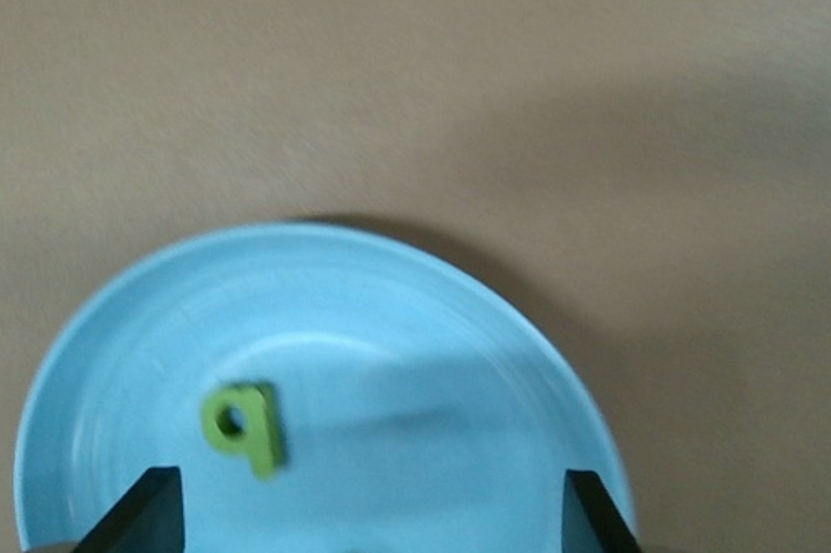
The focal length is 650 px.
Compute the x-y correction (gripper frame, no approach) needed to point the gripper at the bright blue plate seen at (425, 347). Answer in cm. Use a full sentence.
The in-plane displacement from the gripper axis to the bright blue plate seen at (425, 347) amounts to 1.4 cm to the right and 3.1 cm up.
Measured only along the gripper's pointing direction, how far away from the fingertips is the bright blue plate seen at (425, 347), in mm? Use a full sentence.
The forward distance from the fingertips along the approach axis to the bright blue plate seen at (425, 347) is 45 mm.
